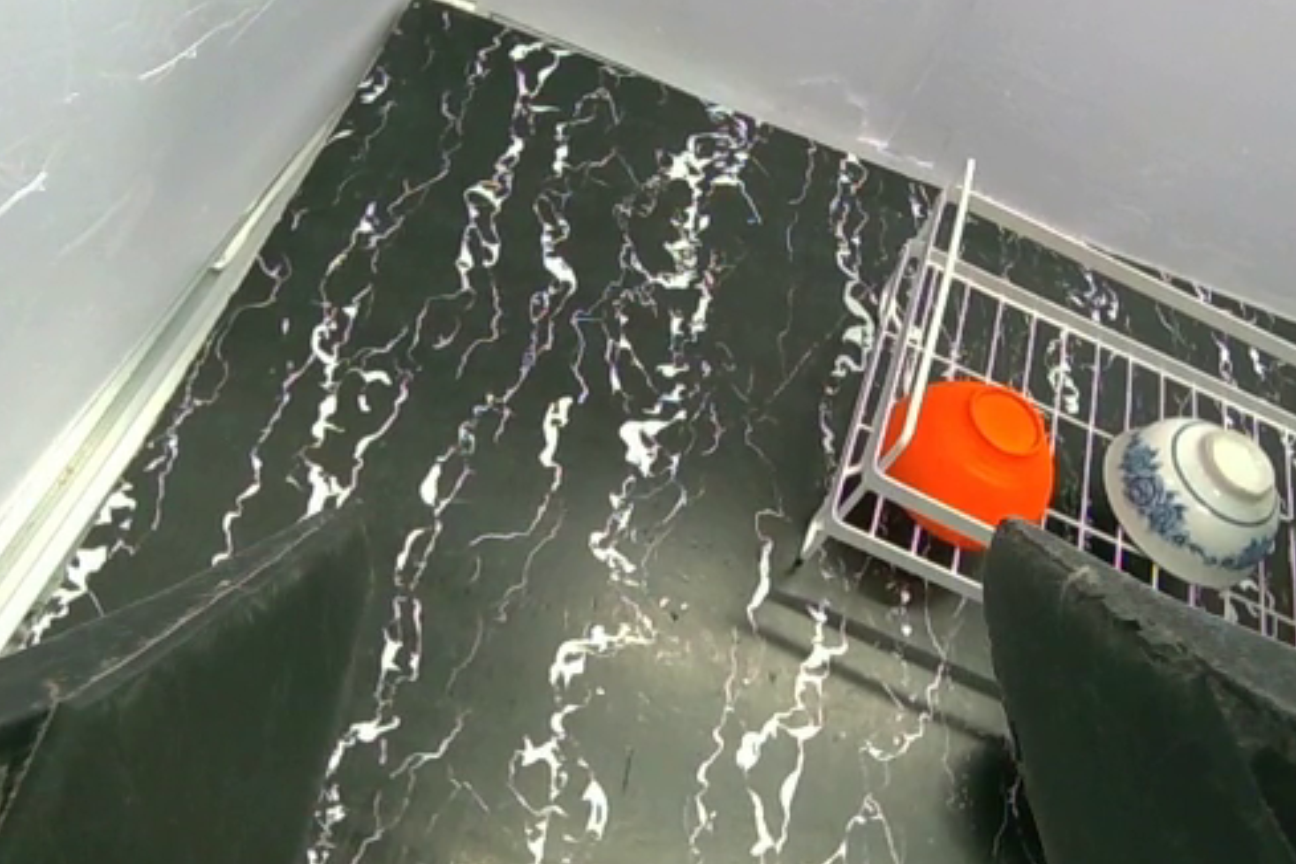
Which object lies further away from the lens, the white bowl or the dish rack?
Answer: the dish rack
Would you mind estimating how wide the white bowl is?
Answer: 9.8cm
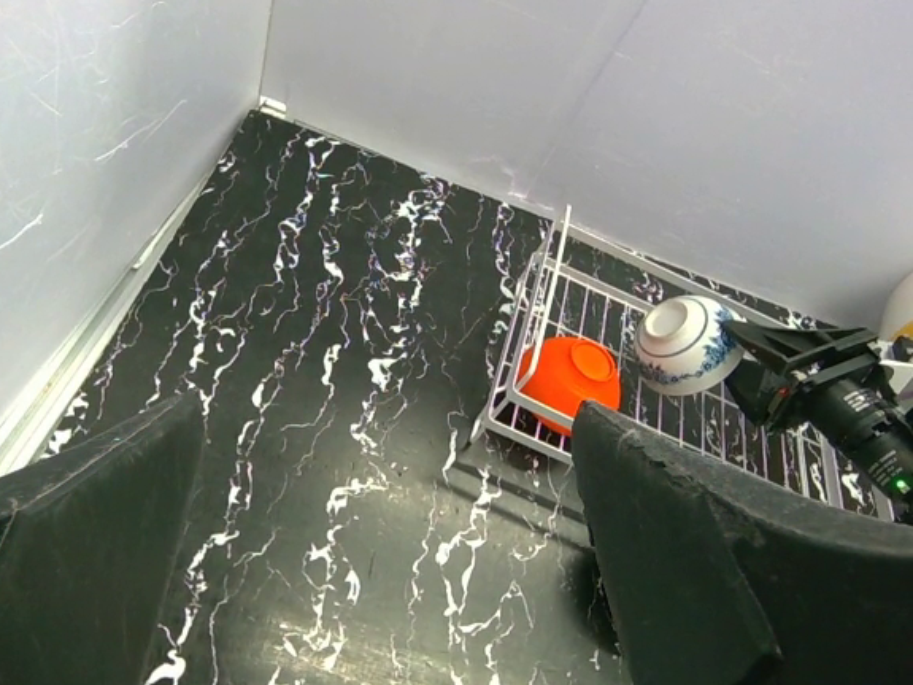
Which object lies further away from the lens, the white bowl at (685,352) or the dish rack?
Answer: the dish rack
